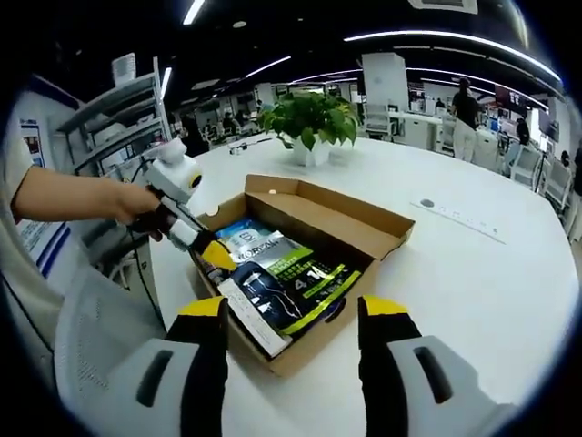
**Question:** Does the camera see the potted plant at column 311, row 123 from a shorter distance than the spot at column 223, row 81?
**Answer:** yep

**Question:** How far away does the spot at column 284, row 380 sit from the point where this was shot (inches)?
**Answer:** approximately 6 inches

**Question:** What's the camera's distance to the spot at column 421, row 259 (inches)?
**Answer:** approximately 11 inches

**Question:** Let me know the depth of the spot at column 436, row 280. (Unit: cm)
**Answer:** approximately 23 centimetres

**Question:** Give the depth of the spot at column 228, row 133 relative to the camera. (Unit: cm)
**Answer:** approximately 518 centimetres

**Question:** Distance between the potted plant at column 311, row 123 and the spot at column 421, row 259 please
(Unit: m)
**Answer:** approximately 0.52 metres

